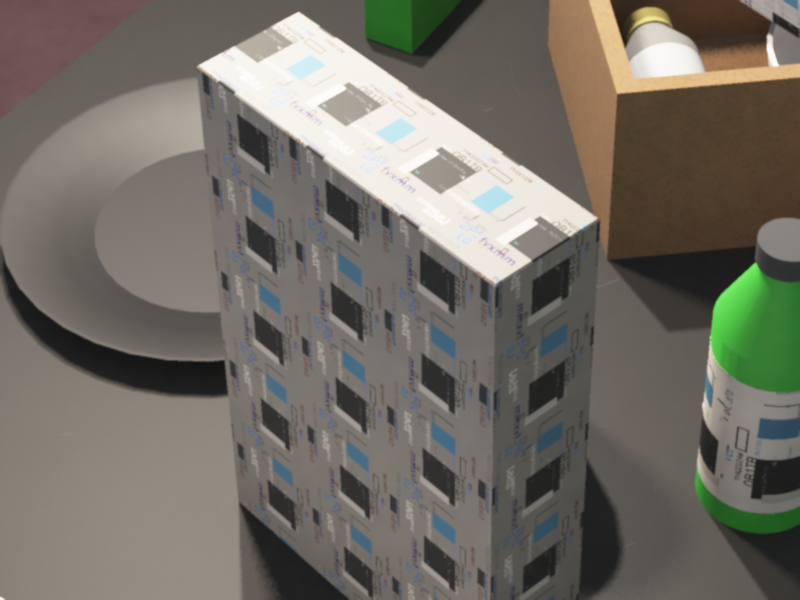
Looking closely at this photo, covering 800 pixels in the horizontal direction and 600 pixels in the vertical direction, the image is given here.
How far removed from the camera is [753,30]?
4.779 feet

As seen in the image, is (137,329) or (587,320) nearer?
(587,320)

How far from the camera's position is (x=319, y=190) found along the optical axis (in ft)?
3.162

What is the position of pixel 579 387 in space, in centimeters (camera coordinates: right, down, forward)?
(7.5, 3.7, 97.9)

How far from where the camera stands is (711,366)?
112.2 centimetres

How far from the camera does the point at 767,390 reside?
109.8 cm

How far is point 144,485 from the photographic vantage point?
1.198 metres

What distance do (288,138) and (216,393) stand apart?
12.19 inches

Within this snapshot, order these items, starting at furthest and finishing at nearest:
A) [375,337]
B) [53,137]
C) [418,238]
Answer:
1. [53,137]
2. [375,337]
3. [418,238]

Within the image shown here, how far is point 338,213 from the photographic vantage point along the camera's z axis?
961mm

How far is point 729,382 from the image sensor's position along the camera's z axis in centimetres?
110.9

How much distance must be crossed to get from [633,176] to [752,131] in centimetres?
6.9

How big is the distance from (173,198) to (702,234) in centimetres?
30.6

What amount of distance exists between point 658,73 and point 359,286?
17.01 inches

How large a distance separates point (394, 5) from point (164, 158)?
176 mm

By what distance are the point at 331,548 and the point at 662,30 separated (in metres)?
0.424

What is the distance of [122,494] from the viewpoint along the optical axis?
119.4cm

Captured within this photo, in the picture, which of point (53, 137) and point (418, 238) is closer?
point (418, 238)

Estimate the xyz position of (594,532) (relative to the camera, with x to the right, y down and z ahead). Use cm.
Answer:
(9.8, 11.7, 117.0)

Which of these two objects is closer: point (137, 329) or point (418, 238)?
point (418, 238)

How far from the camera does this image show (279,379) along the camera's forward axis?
108.1 centimetres

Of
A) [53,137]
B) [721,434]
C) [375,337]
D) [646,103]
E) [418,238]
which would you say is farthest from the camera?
[53,137]

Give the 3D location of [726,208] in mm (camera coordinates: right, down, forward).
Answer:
(182, -51, 1299)
